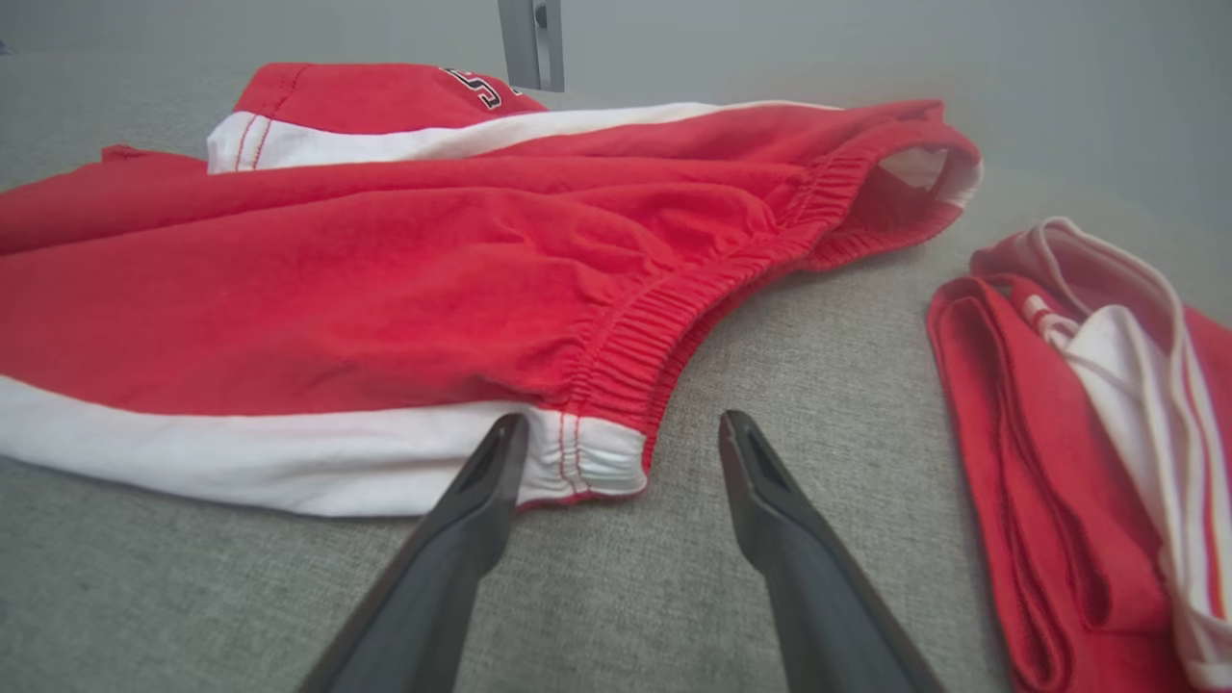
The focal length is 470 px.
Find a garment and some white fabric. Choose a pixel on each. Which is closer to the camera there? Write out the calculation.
Garment: pixel (438, 256), depth ≈ 12.5 cm
White fabric: pixel (357, 463), depth ≈ 10.2 cm
Depths: 10.2 < 12.5
Closer: white fabric
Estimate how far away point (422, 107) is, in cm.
17.5
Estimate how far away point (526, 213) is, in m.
0.125
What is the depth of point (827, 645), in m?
0.057
